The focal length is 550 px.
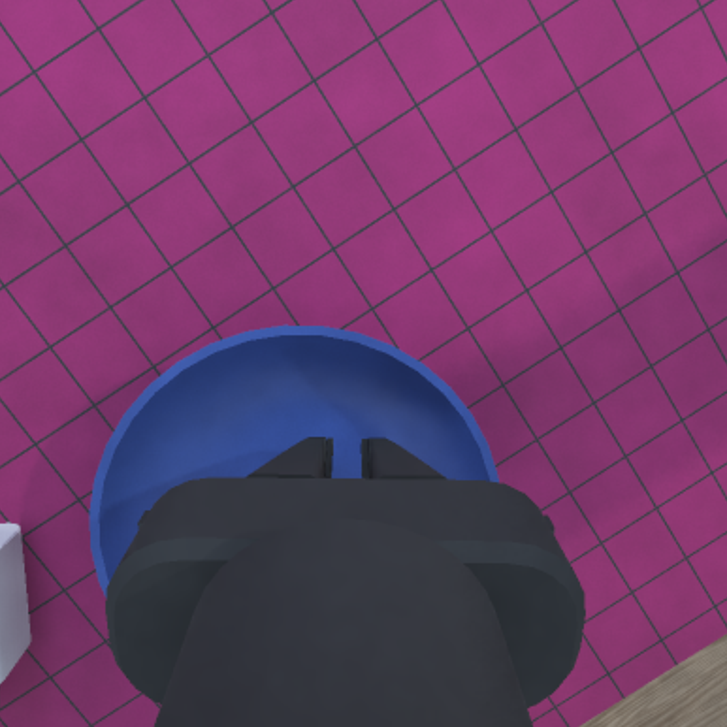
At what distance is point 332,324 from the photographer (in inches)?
7.82

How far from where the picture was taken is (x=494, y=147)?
190 millimetres

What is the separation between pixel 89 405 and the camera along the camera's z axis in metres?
0.197

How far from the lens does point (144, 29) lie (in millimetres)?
172

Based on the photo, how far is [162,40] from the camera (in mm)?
173

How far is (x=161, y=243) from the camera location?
18.7 centimetres

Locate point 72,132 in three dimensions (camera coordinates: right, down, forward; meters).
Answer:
(-0.098, -0.078, 0.177)

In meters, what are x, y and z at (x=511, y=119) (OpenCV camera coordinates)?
(0.052, -0.086, 0.189)

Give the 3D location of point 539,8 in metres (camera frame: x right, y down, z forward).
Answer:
(0.061, -0.123, 0.182)

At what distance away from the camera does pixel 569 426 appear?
0.215 m

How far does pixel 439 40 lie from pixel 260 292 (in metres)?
0.107

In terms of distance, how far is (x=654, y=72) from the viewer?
19.0cm

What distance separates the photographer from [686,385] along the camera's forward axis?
8.50 inches
